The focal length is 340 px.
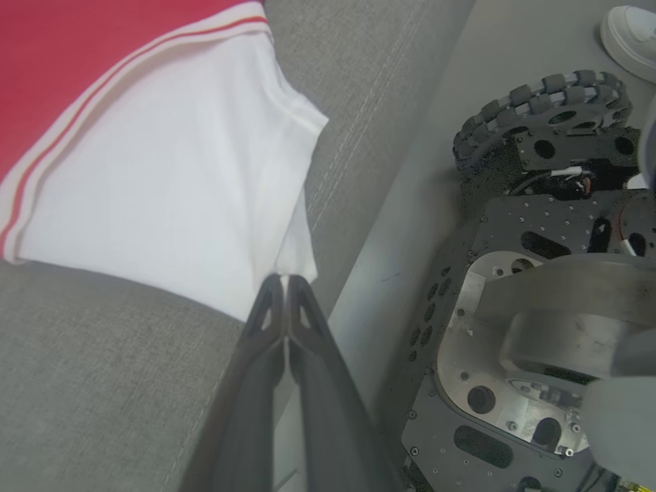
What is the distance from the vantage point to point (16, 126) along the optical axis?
130 mm

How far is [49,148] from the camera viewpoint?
0.438ft

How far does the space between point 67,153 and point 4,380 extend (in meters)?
0.10

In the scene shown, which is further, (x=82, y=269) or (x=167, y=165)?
(x=167, y=165)

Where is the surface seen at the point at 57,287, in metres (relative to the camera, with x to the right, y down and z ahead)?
(-0.110, 0.017, 0.123)

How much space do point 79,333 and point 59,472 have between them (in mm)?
54

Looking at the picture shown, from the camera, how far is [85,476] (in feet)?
0.38

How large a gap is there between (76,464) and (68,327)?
2.13 inches

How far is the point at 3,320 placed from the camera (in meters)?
0.12

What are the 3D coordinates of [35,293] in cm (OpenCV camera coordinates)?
(-12.1, 2.0, 12.4)

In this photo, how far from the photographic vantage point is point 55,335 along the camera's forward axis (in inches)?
4.89

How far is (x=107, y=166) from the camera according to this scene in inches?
5.51

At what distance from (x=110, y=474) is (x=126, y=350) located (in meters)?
0.05

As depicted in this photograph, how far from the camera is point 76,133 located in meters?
0.14

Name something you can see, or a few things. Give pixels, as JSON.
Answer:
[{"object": "white sleeve", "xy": [161, 170]}]

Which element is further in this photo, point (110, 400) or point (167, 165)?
point (167, 165)

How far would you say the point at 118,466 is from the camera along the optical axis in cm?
12.0
